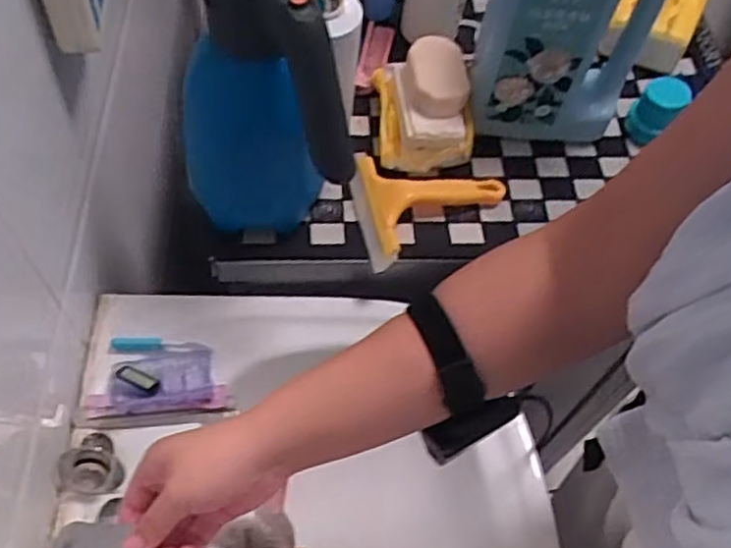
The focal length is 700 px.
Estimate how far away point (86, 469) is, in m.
0.615
